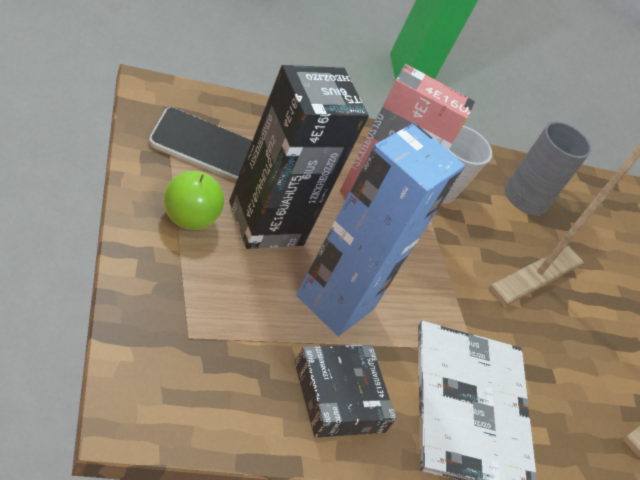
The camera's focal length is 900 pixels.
1. Give the depth of the phone at <200, 143> relative to the camera. (in centimeters) Roughly is fine. Reply in plain English.
The phone at <200, 143> has a depth from the camera of 107 cm.
2. Which object, the spot at pixel <75, 387> or the book at <472, 407>, has more distance to the camera? Reply in plain English.
Comparing how far the spot at pixel <75, 387> and the book at <472, 407> are from the camera, the farther is the spot at pixel <75, 387>.
3. How far is the spot at pixel <75, 387> to the box at <344, 390> (centimeters)? Roughly is fine. Reply in plain English.
The box at <344, 390> lies at a distance from the spot at pixel <75, 387> of about 106 cm.
4. Can you measure the book at <472, 407> to the spot at pixel <431, 130> (centimeters)? Roughly is fine. Reply in plain English.
Taking depth into account, the book at <472, 407> and the spot at pixel <431, 130> are 31 cm apart.
5. Is the spot at pixel <535, 352> further away from the camera than the box at <344, 390>? Yes or no?
yes
6. Which of the spot at pixel <53, 393> and the spot at pixel <355, 166> is at the front, depth-wise? Reply in plain English.
In the depth comparison of the spot at pixel <53, 393> and the spot at pixel <355, 166>, the closer one is the spot at pixel <355, 166>.
7. Checking: how far is the phone at <200, 143> from the spot at pixel <33, 299> (centimeters)? Roughly is fine. Reply in plain English.
The distance separating the phone at <200, 143> and the spot at pixel <33, 299> is roughly 98 cm.
8. I want to know how far the spot at pixel <535, 352> is from the spot at pixel <232, 81>. (in centimeters) Roughly is fine. Reply in plain English.
A string stretched from the spot at pixel <535, 352> to the spot at pixel <232, 81> would measure 173 cm.
